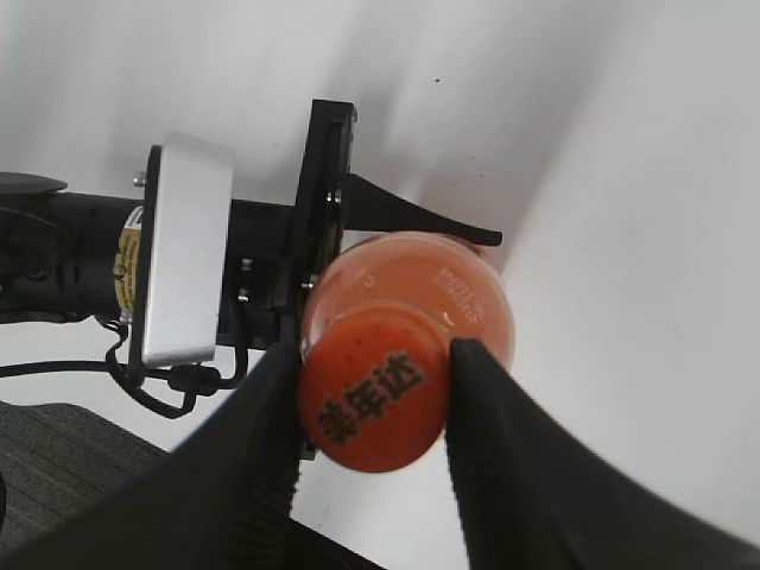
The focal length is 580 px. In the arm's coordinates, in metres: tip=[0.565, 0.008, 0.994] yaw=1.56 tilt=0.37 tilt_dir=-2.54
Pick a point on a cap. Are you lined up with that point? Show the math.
Cap: pixel (374, 404)
Where the gripper would land: (377, 385)
Offset right in the image ≈ 0.001 m
Offset up in the image ≈ 0.001 m
Image right, in the arm's axes = (cos(yaw), sin(yaw)) = (cos(1.56), sin(1.56)) = (0.011, 1.000)
Image up, in the arm's axes = (-sin(yaw), cos(yaw)) = (-1.000, 0.011)
Move = offset right * image right + offset up * image up = 0.001 * (0.011, 1.000) + 0.001 * (-1.000, 0.011) = (-0.001, 0.001) m
New position = tip + move = (0.565, 0.008) + (-0.001, 0.001) = (0.564, 0.009) m
Length of the move = sqrt((-0.001)^2 + 0.001^2) = 0.001 m
Lined up (within 0.02 m)? 0.001 < 0.02, so yes
